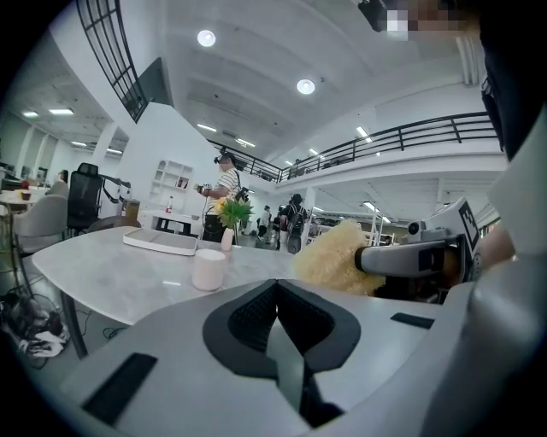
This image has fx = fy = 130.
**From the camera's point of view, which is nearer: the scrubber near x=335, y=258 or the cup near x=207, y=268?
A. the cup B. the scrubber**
B.

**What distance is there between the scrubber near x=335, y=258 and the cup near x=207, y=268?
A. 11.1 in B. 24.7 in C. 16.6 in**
A.

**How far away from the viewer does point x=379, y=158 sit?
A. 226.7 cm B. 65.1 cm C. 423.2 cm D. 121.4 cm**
A.

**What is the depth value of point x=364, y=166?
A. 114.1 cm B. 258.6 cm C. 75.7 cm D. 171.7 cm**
B.

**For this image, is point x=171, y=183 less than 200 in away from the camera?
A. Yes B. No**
A.

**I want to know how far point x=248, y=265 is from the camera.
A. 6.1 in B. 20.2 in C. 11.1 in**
B.

